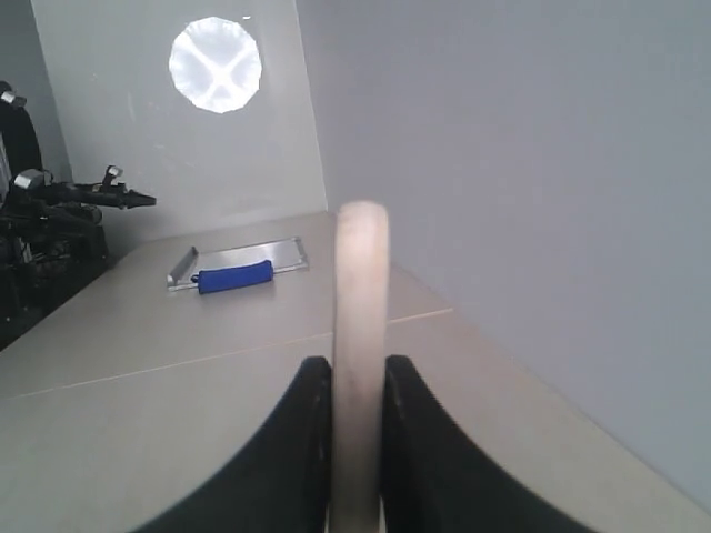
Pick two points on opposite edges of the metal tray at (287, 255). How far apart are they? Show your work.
True span ≈ 32.6 cm
Edge pixels: (171, 271), (302, 248)
Span in pixels = √((302 − 171)² + (271 − 248)²) = 133 px
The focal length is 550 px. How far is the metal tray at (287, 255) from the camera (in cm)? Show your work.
Distance from the camera = focal length × true span ÷ span in pixels = 550 × 32.6 ÷ 133 = 134.8 cm
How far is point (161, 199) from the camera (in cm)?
201.5
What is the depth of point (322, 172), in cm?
209.5
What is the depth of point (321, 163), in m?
2.096
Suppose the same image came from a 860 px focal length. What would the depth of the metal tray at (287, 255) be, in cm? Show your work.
Distance from the camera = focal length × true span ÷ span in pixels = 860 × 32.6 ÷ 133 = 210.8 cm
